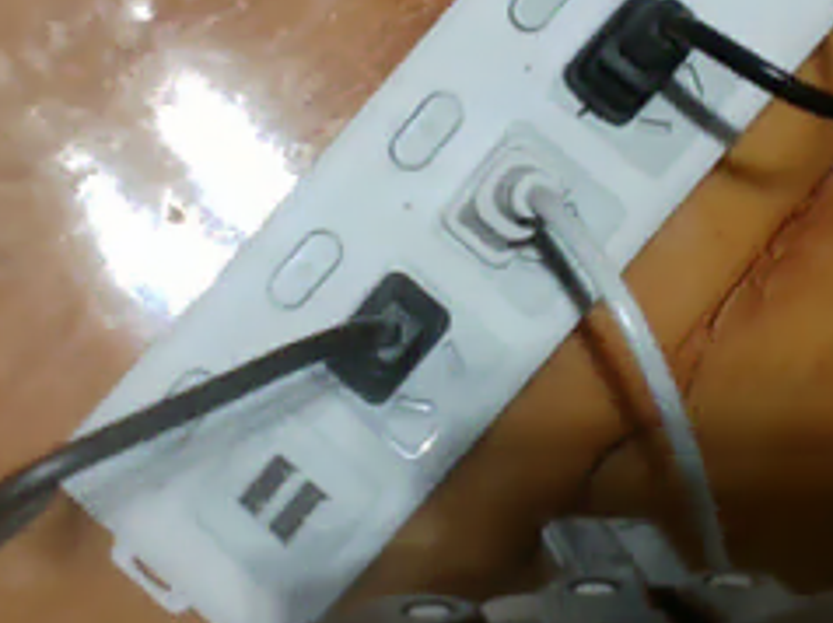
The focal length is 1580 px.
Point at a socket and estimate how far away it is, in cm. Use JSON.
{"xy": [253, 509], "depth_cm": 35.3}
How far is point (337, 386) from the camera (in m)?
0.355
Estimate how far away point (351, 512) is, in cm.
35.4
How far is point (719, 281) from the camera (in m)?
0.390
